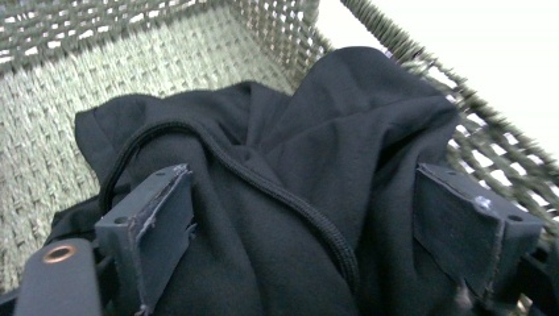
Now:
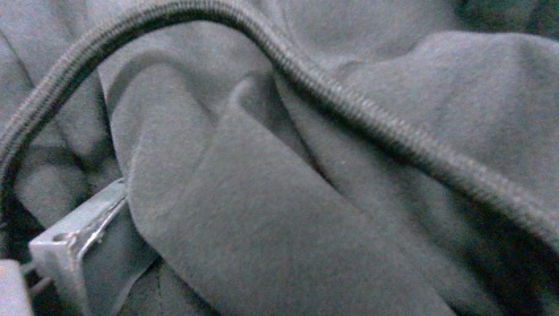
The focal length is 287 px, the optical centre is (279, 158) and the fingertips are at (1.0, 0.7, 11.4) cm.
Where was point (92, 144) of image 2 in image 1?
[162, 188]
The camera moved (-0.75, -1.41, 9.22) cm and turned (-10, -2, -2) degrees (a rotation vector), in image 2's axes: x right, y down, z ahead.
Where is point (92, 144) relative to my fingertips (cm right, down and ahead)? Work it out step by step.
Same point in image 1: (162, 188)
Lens distortion: small
Without the rotation = (162, 188) rotated by (10, 2, 2) degrees = (174, 134)
Disparity in x = 174 - 92 = 82 px
Pixels from centre = 174 - 279 = -105 px
Depth = (focal length · move right - pixels from centre · move ahead) / disparity = (287 · (-0.75) - (-105) · 9.22) / 82 = (-215.25 - (-968.1)) / 82 = 752.85 / 82 = 9.2 cm
Right of the camera = (x - centre x) · depth / focal length = (92 - 279) · 9.2 / 287 = -6.0 cm
Down from the camera = (y - centre y) · depth / focal length = (144 - 158) · 9.2 / 287 = -0.4 cm
From the fingertips = (right, down, depth) - fingertips = (-6.0, -0.4, 9.2) - (1.0, 0.7, 11.4) = (-7.0, -1.1, -2.2) cm
Between the fingers? no
